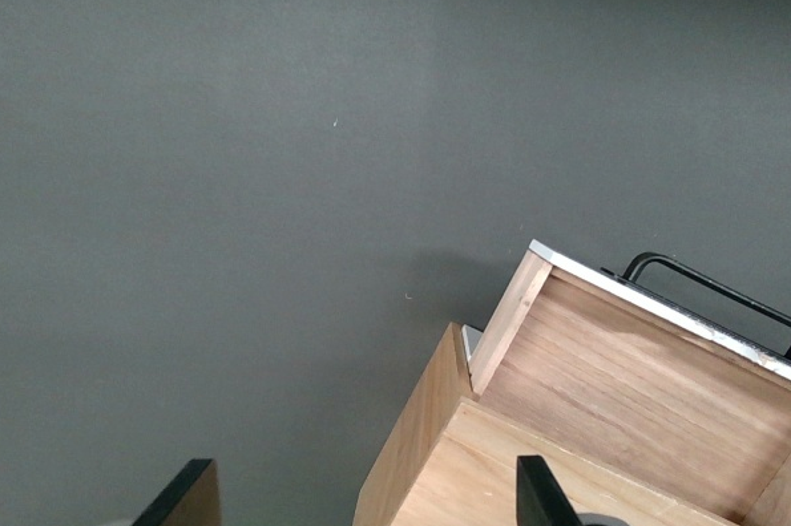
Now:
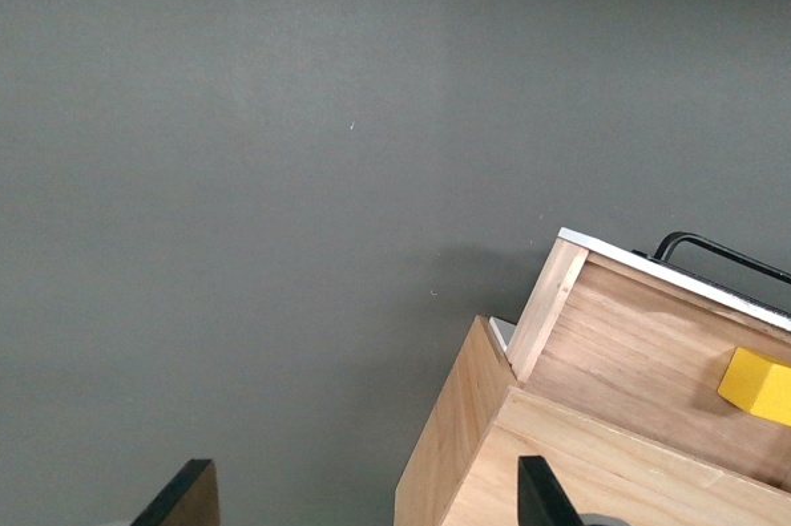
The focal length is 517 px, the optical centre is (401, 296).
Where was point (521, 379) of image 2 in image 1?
[477, 391]
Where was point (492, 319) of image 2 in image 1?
[464, 327]
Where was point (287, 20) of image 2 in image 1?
[276, 12]
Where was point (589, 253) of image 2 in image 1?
[553, 268]
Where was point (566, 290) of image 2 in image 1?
[528, 303]
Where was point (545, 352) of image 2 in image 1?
[508, 365]
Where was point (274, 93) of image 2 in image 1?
[259, 85]
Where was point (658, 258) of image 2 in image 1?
[626, 278]
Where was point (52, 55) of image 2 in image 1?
[41, 32]
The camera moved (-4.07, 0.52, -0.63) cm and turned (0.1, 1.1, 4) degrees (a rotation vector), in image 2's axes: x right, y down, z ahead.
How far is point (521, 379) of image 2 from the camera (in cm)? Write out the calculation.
Same point in image 1: (477, 391)
Lens distortion: small
Corrected for the turn = (477, 391) rotated by (-0.1, -1.1, -4) degrees = (473, 386)
Disparity in x = 473 - 521 = -48 px
Pixels from centre = 473 - 401 = 72 px
Depth = (focal length * move right - pixels from centre * move ahead) / disparity = (517 * (-4.07) - 72 * (-0.63)) / (-48) = (-2104.19 - (-45.36)) / (-48) = -2058.83 / (-48) = 42.9 cm
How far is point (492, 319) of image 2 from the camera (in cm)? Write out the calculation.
Same point in image 1: (464, 327)
Lens distortion: small
Corrected for the turn = (464, 327) rotated by (-0.1, -1.1, -4) degrees = (456, 324)
Disparity in x = 456 - 492 = -36 px
Pixels from centre = 456 - 401 = 55 px
Depth = (focal length * move right - pixels from centre * move ahead) / disparity = (517 * (-4.07) - 55 * (-0.63)) / (-36) = (-2104.19 - (-34.65)) / (-36) = -2069.54 / (-36) = 57.5 cm
